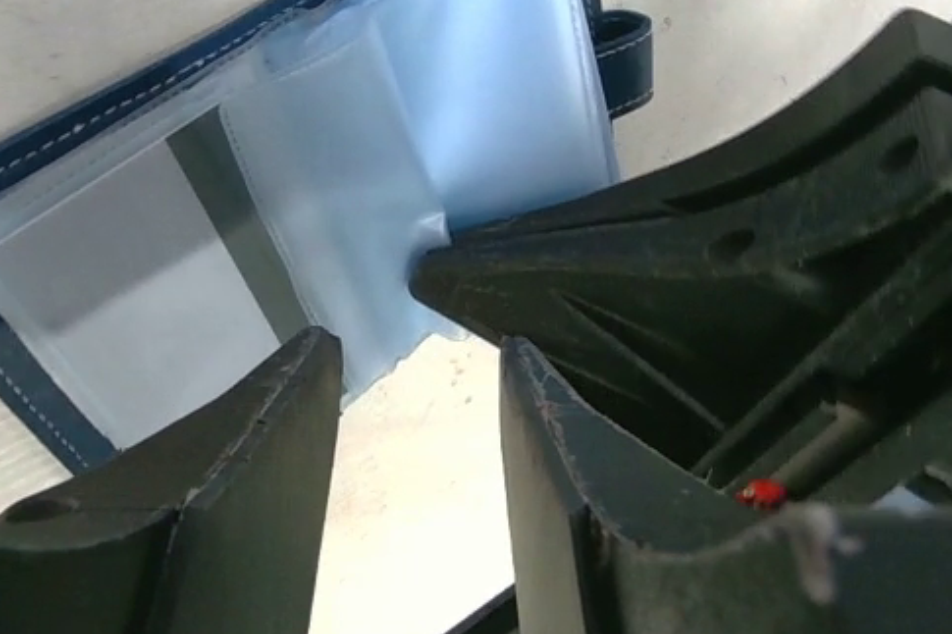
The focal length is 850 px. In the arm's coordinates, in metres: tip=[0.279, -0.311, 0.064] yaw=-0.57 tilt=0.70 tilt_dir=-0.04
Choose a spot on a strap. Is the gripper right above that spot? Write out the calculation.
Strap: pixel (619, 28)
Going straight down, the gripper lands at: (280, 227)
Offset right in the picture ≈ 0.093 m
Offset up in the picture ≈ 0.030 m
Picture right, in the arm's axes = (cos(yaw), sin(yaw)) = (cos(-0.57), sin(-0.57)) = (0.842, -0.540)
Picture up, in the arm's axes = (-sin(yaw), cos(yaw)) = (0.540, 0.842)
Move = offset right · picture right + offset up · picture up = 0.093 · (0.842, -0.540) + 0.030 · (0.540, 0.842) = (0.095, -0.025) m
Target = tip + move = (0.279, -0.311) + (0.095, -0.025) = (0.374, -0.336) m
Length of the move = √(0.095² + (-0.025)²) = 0.098 m
Lined up (within 0.02 m)? 0.098 ≥ 0.02, so no
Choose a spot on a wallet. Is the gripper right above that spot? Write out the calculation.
Wallet: pixel (214, 212)
Going straight down, the gripper lands at: (280, 227)
Offset right in the picture ≈ -0.013 m
Offset up in the picture ≈ 0.008 m
Picture right, in the arm's axes = (cos(yaw), sin(yaw)) = (cos(-0.57), sin(-0.57)) = (0.842, -0.540)
Picture up, in the arm's axes = (-sin(yaw), cos(yaw)) = (0.540, 0.842)
Move = offset right · picture right + offset up · picture up = -0.013 · (0.842, -0.540) + 0.008 · (0.540, 0.842) = (-0.007, 0.014) m
Target = tip + move = (0.279, -0.311) + (-0.007, 0.014) = (0.272, -0.297) m
Length of the move = √((-0.007)² + 0.014²) = 0.016 m
Lined up (within 0.02 m)? 0.016 < 0.02, so yes
